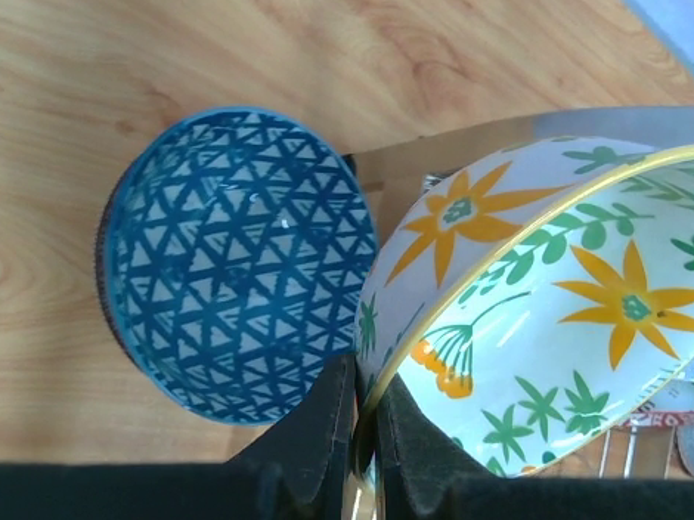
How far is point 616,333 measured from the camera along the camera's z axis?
7.05 inches

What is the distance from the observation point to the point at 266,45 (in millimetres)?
299

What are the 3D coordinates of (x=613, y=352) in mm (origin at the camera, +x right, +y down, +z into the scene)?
(86, 30, 180)

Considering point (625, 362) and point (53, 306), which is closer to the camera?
point (625, 362)

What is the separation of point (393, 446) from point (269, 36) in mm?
260

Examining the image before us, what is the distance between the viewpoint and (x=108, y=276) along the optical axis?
17.9 centimetres

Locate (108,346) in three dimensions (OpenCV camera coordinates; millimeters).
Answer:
(-106, 39, 257)

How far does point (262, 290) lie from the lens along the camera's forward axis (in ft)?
0.871

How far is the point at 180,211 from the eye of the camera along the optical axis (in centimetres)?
24.1

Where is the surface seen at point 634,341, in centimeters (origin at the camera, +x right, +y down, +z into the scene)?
(9.1, 2.6, 17.7)

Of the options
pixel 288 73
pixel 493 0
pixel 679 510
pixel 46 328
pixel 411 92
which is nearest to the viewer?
pixel 679 510

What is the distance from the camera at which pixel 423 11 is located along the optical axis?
35.8 centimetres

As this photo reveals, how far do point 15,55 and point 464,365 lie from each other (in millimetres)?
211

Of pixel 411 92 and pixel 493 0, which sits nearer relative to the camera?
pixel 411 92

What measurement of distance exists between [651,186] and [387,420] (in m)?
0.098

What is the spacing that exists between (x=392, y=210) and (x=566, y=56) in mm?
256

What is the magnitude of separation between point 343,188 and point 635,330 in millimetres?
128

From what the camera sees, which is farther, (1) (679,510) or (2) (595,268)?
(2) (595,268)

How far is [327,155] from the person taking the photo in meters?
0.240

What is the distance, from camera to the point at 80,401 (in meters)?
0.250

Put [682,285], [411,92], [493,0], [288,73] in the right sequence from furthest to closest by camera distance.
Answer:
[493,0] → [411,92] → [288,73] → [682,285]

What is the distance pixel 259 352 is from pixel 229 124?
9.8cm

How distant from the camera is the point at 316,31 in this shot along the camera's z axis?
315 millimetres
